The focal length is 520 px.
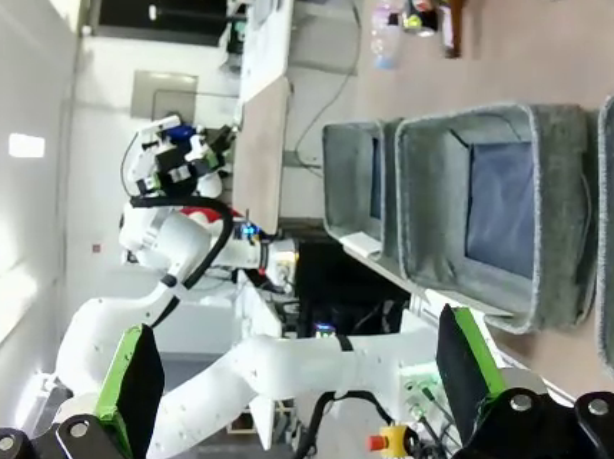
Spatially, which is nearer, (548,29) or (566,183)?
(566,183)

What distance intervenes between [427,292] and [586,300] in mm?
218

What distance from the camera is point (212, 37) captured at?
18.764 ft

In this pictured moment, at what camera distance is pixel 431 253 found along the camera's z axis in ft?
2.38

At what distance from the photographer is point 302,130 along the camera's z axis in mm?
2249

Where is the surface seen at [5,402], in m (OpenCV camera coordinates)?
(-2.612, 1.550, 3.866)

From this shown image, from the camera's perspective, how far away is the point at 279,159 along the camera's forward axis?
209.1 cm

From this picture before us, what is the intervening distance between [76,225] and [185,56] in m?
2.35

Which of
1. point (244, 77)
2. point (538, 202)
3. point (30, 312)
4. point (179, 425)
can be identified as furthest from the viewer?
point (30, 312)

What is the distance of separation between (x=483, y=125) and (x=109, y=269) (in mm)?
5841

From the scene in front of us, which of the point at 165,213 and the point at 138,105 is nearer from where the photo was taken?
the point at 165,213

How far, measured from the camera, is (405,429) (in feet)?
3.54

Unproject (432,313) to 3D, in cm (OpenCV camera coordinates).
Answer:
(25.0, 16.8, 100.9)

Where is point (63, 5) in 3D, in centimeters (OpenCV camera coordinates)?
(-252.3, -233.5, 468.3)

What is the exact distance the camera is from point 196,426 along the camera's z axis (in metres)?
0.92

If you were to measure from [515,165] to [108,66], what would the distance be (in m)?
5.79

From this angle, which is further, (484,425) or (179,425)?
(179,425)

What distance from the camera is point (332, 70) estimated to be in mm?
2245

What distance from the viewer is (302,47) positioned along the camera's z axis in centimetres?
219.7

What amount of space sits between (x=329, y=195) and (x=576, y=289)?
0.62 m

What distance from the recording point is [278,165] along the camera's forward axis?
2.10 m

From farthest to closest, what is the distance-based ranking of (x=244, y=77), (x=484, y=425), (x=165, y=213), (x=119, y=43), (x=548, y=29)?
(x=119, y=43) > (x=244, y=77) > (x=165, y=213) > (x=548, y=29) > (x=484, y=425)

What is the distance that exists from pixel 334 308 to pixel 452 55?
5.844 ft
